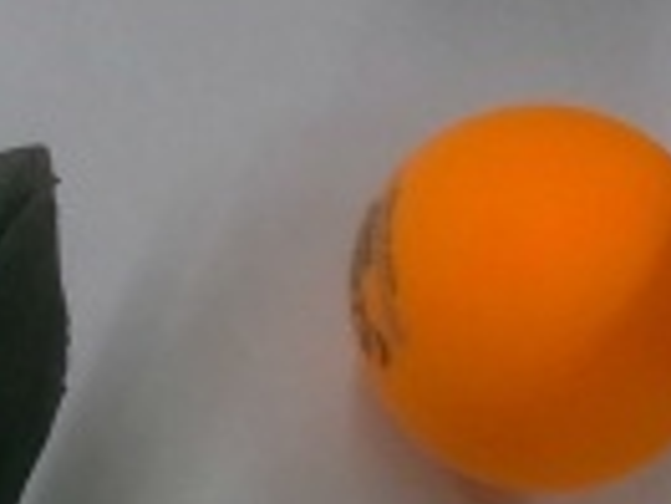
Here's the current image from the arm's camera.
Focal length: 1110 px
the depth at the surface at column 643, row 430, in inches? I'd estimate 4.2 in.
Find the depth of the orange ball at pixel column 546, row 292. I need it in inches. Roughly 4.0 in.
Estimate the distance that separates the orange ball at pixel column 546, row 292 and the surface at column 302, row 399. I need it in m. The distance is about 0.039 m.
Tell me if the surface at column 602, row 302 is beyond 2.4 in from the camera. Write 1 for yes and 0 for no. 1
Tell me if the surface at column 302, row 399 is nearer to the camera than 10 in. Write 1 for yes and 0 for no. 1
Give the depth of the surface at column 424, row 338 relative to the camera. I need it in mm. Looks like 105 mm.
